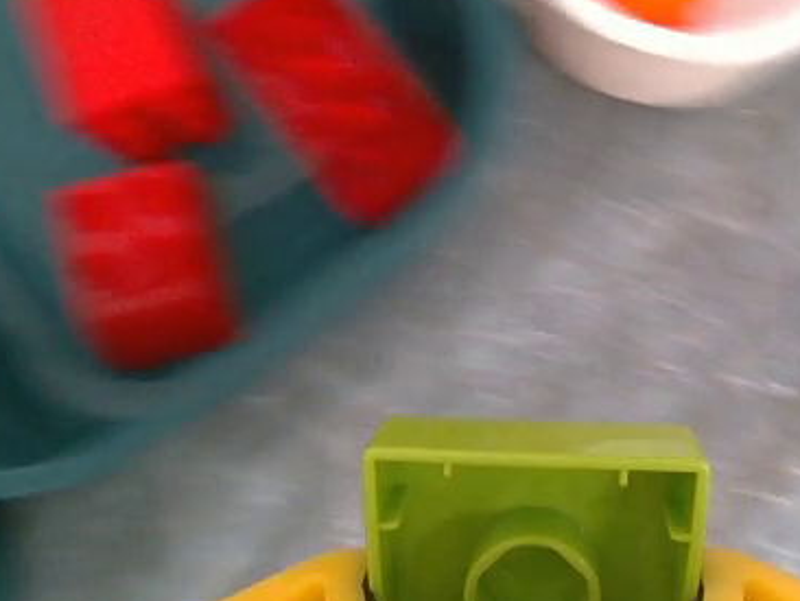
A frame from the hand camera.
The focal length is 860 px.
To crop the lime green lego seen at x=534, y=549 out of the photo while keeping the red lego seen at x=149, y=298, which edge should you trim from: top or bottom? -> bottom
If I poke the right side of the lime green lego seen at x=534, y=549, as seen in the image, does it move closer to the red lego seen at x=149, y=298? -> yes
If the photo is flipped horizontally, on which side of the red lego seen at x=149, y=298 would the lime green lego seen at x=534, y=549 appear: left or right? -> left
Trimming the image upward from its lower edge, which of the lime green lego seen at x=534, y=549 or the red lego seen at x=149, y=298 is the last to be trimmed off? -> the red lego
